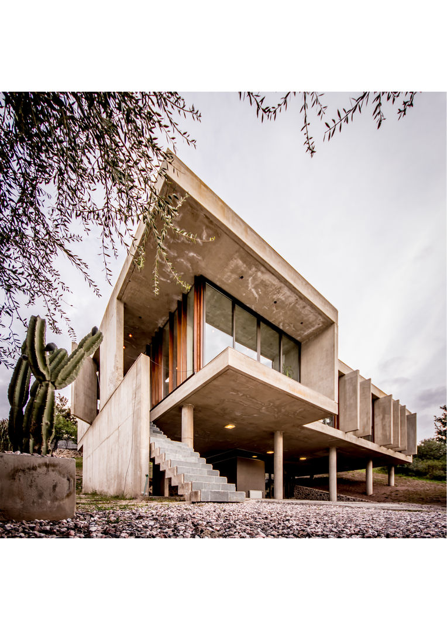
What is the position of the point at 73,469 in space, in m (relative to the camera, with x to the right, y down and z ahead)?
(-1.52, 1.56, 3.30)

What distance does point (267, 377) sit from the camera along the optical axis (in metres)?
8.73

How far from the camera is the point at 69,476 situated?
10.8 ft

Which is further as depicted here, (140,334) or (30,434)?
(140,334)

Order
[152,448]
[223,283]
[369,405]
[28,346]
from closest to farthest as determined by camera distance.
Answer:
[28,346], [152,448], [223,283], [369,405]

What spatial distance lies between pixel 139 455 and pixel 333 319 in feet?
28.3

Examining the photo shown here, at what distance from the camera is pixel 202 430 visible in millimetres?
12859

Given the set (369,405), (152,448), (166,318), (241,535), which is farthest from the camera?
(369,405)

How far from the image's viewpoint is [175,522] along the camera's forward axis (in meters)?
3.79

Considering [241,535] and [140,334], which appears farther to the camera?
[140,334]

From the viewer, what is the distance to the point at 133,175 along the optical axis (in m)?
3.45

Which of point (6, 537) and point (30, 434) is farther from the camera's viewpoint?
point (30, 434)

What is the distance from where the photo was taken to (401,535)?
12.8 feet

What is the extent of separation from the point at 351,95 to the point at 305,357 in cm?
1112

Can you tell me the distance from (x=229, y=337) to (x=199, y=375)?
2380 millimetres

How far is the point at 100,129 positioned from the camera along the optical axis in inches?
125

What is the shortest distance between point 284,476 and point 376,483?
677cm

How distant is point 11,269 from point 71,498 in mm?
2760

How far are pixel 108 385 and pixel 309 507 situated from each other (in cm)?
648

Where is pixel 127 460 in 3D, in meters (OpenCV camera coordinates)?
(-2.11, 3.19, 7.21)

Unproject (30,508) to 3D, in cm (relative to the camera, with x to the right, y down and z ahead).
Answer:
(-178, 177, 301)

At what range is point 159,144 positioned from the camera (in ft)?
11.2

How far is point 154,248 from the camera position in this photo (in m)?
7.73
